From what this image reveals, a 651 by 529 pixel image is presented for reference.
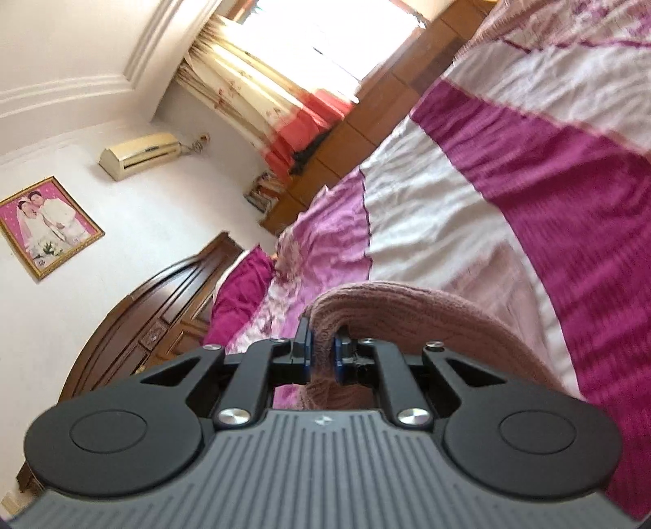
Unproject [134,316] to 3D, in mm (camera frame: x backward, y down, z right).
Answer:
(-1346, 324, -1001)

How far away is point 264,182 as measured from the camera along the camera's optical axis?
9.307 feet

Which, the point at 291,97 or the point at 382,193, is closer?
the point at 382,193

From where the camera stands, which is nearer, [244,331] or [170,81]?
[244,331]

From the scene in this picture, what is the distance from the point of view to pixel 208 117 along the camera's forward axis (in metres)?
2.759

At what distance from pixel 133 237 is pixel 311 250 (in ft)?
4.446

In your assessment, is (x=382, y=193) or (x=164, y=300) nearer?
(x=382, y=193)

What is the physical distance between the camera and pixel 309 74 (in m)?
2.398

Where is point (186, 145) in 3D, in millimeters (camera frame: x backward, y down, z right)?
(-2823, -1154, -1451)

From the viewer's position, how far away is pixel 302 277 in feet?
3.909

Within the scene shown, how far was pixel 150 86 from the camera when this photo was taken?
2.336m

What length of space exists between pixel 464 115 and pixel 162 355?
1.547 metres

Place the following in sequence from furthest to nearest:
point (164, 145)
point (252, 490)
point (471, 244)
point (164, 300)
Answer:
1. point (164, 145)
2. point (164, 300)
3. point (471, 244)
4. point (252, 490)

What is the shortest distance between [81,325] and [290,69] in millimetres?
2526

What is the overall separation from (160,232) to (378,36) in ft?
8.203

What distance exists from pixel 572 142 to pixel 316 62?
2753mm

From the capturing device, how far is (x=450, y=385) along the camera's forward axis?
6.6 cm

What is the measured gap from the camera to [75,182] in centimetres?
158.1

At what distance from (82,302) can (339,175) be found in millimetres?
2040

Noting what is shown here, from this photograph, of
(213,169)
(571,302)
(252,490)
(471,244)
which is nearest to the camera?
(252,490)

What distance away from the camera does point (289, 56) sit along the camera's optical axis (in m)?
2.376

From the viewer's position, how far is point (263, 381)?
0.072 m

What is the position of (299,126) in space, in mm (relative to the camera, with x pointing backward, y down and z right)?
(-2475, -1115, -218)
